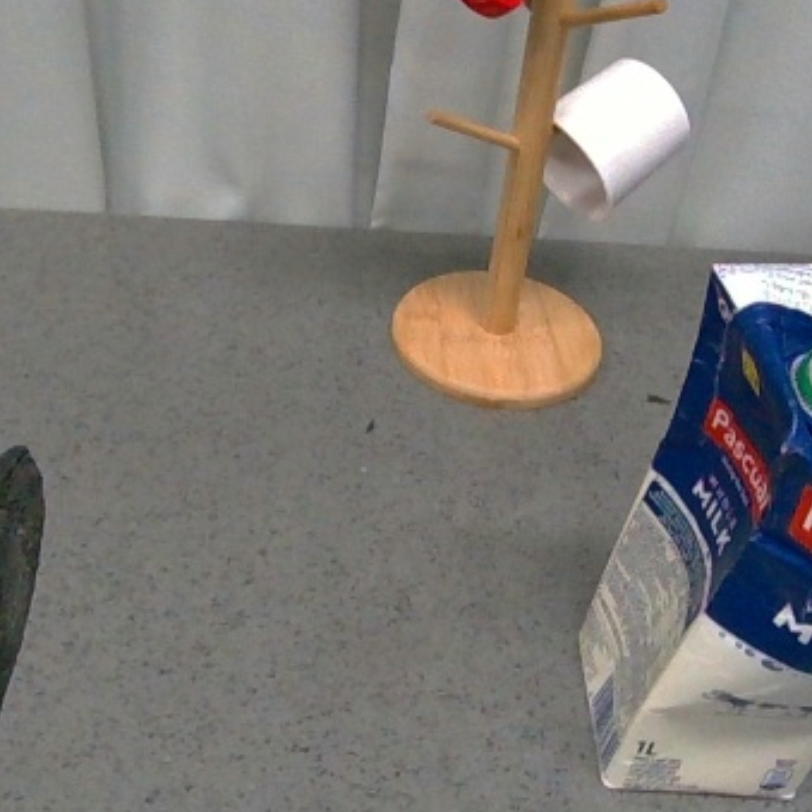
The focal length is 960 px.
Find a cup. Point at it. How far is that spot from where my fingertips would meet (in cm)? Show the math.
Where the fingertips would meet: at (439, 484), depth: about 10.2 cm
Cup: at (621, 125), depth: about 51.3 cm
Forward = object depth - fingertip depth = 51.3 - 10.2 = 41.1 cm
Right of the fingertips: about 13.9 cm
Down from the fingertips: about -11.7 cm
Total distance = sqrt(forward^2 + right^2 + down^2) = sqrt(41.1^2 + 13.9^2 + (-11.7)^2) = 44.9 cm
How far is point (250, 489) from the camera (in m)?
0.486
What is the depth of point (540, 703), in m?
0.394
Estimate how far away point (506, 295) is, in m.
0.574
